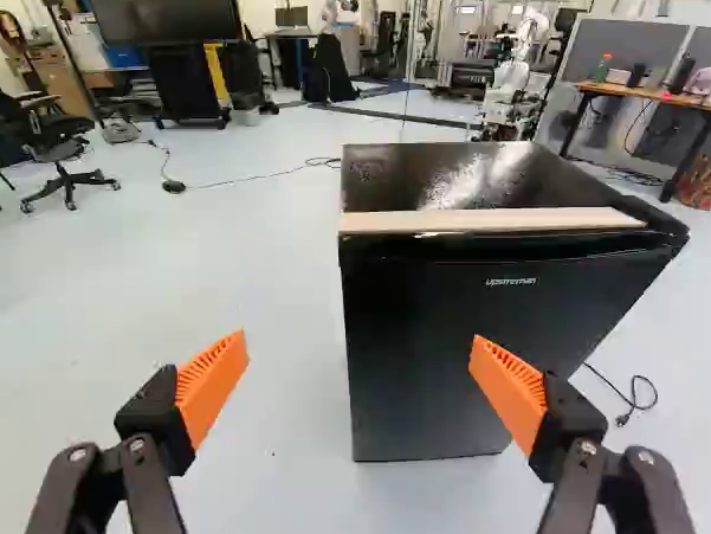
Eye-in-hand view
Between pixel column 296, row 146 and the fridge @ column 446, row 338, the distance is 335.5 cm.
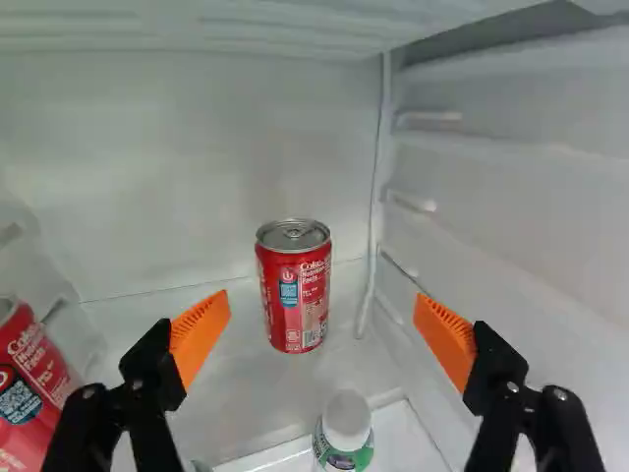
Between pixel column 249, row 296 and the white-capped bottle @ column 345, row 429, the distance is 20.0 cm.
